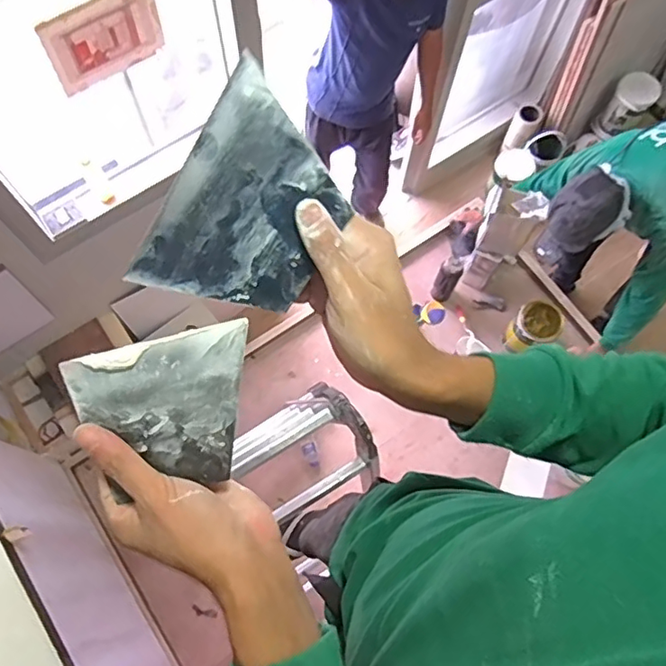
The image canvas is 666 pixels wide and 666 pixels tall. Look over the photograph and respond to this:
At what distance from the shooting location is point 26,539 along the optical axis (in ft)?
4.35

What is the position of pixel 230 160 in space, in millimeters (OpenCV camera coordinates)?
(-61, -98, 342)

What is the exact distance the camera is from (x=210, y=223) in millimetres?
356

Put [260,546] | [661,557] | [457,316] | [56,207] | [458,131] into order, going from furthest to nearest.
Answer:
[458,131], [457,316], [56,207], [260,546], [661,557]

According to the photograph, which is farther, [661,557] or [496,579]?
[496,579]

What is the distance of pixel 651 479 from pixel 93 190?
5.222 ft

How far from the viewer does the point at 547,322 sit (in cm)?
205.6

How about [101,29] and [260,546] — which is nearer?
[260,546]

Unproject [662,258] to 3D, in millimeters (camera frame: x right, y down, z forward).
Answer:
(905, -197, 1704)

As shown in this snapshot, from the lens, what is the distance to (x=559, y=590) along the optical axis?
247 mm

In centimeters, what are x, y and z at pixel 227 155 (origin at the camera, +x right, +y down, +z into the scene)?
(-6.2, -10.1, 34.1)

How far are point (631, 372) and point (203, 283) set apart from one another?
29.5 centimetres

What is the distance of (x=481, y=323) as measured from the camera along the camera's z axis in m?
2.19

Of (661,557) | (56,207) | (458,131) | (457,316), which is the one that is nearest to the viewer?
(661,557)

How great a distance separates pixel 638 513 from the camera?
240mm

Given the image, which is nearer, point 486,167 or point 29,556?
point 29,556

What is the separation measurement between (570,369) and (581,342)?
6.285ft

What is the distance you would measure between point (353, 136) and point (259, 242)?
1.89 metres

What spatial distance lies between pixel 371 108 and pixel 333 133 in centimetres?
18.9

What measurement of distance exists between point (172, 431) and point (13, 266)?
4.687ft

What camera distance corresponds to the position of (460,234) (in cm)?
224.6

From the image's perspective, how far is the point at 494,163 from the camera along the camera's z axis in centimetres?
259.8

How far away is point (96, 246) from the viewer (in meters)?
1.70
